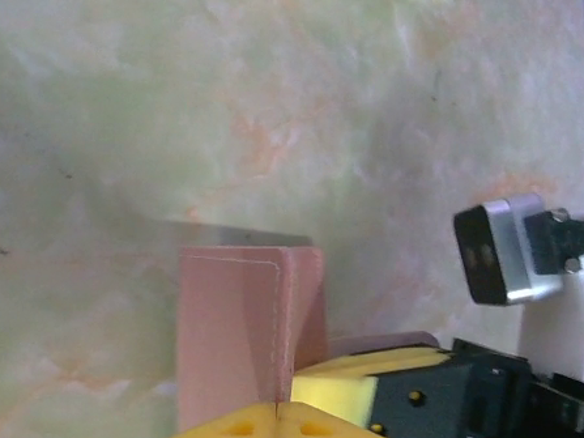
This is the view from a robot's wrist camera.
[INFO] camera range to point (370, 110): 0.278 m.
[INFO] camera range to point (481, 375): 0.179 m.
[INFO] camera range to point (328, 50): 0.257 m.
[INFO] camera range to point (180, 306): 0.179 m.
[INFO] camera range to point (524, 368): 0.183 m.
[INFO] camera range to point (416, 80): 0.315 m.
